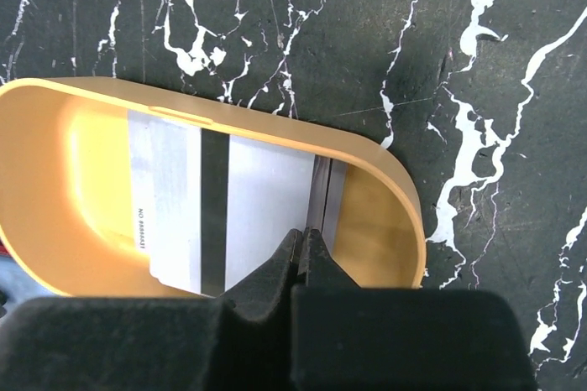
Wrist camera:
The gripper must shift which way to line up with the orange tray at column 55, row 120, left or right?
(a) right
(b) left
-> (b) left
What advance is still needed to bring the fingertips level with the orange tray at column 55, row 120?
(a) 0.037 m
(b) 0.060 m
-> (b) 0.060 m
